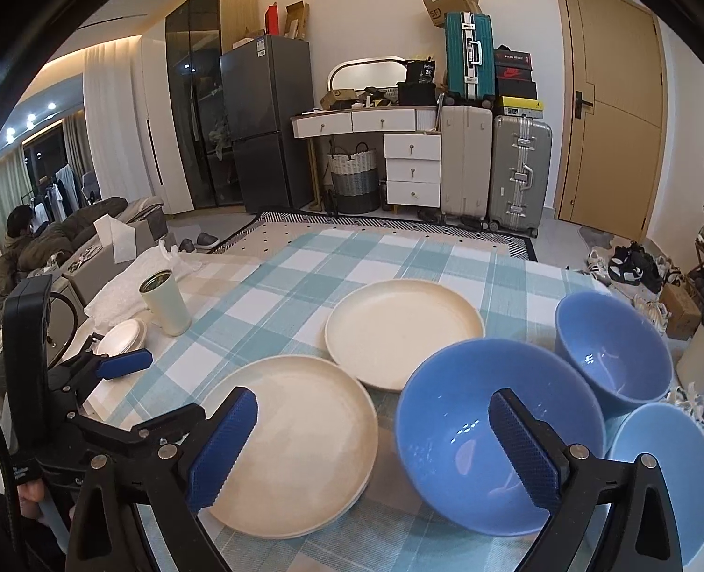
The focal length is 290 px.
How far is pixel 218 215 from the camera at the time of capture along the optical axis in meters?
2.865

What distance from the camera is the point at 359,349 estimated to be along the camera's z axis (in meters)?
0.389

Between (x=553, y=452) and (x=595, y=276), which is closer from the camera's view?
(x=553, y=452)

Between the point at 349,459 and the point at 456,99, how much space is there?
2.071 m

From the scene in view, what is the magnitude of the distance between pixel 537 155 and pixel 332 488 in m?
2.030

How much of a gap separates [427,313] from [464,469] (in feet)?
0.825

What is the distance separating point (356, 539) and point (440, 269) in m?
0.477

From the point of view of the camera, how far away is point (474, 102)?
4.978ft

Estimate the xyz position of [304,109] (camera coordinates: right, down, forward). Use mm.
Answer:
(-446, -1584, 2195)

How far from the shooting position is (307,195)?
100.30 inches

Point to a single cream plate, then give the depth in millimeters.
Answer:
(403, 332), 407 millimeters

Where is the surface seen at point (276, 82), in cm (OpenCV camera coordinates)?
(-63.8, -166.4, 183.7)

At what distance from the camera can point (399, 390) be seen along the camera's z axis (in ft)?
1.029

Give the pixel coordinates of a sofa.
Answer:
[44,249]

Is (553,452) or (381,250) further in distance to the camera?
(381,250)

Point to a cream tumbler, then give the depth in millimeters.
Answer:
(166, 307), 543 millimeters

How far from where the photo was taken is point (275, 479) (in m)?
0.233

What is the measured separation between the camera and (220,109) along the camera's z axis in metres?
2.257

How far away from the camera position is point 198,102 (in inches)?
89.64
